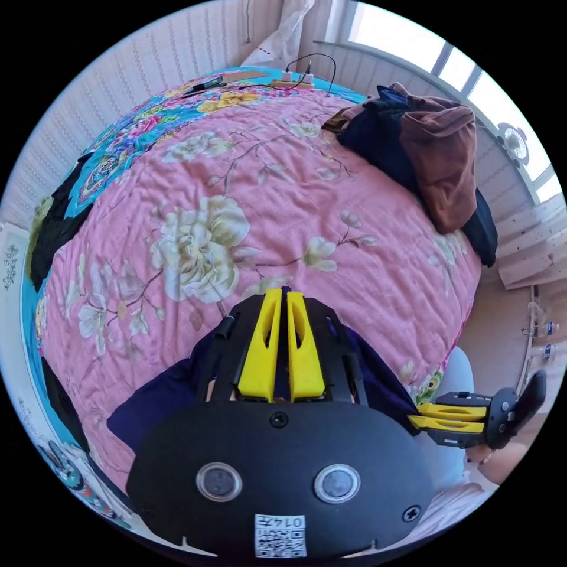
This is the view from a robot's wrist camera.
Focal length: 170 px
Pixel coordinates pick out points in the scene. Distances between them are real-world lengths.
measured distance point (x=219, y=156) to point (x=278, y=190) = 16 cm
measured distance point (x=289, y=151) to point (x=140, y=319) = 43 cm
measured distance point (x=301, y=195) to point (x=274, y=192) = 5 cm
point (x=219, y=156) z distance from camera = 26 cm
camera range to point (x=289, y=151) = 28 cm
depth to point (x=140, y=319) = 21 cm
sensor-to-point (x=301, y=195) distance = 26 cm
